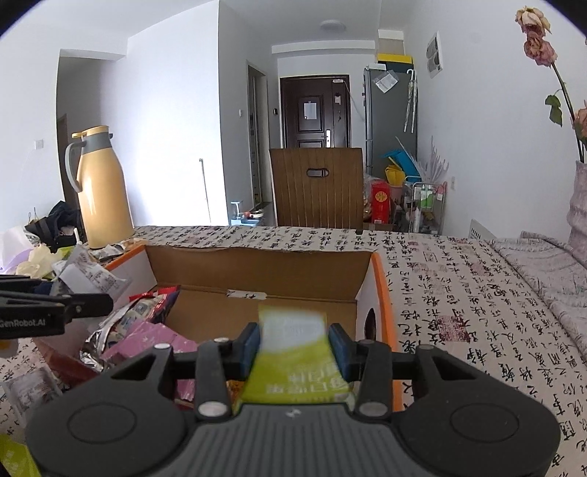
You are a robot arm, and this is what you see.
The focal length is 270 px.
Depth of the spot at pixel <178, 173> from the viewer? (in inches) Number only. 106.7
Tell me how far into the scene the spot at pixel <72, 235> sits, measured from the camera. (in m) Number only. 1.762
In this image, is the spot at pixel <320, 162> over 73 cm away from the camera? yes
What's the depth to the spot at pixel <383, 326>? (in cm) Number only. 18.6
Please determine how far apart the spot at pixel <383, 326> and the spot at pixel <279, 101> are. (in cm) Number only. 482.0
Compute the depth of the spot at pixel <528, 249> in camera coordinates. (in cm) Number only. 43.4
